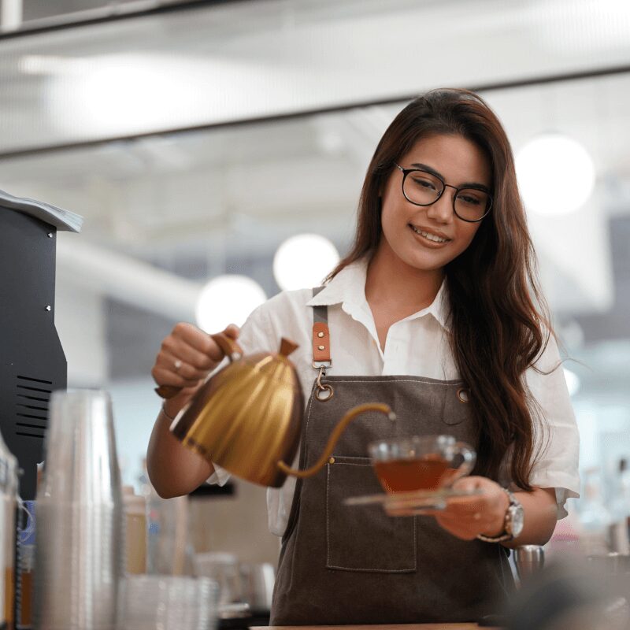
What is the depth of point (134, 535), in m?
1.85
